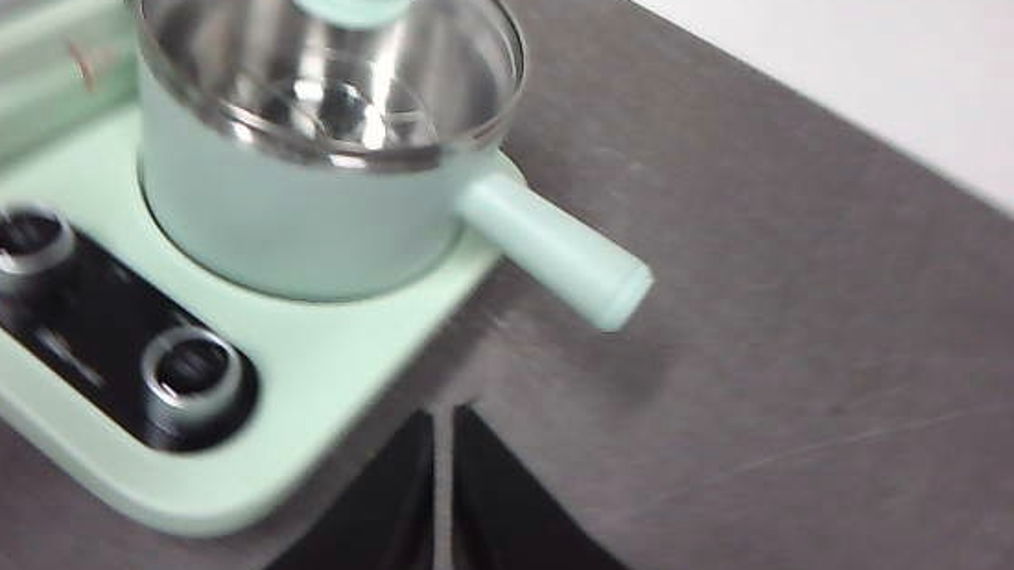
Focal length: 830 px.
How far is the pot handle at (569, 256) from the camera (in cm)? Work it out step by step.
Real size ~ 8.1 cm
Edge pixels: (472, 182), (636, 307)
Apparent size = sqrt((636 - 472)**2 + (307 - 182)**2) = 206 px
Depth = focal length * real size / apparent size = 830 * 8.1 / 206 = 32.6 cm
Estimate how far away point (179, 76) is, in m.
0.291
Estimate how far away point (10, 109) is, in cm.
34.1
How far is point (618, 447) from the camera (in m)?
0.411
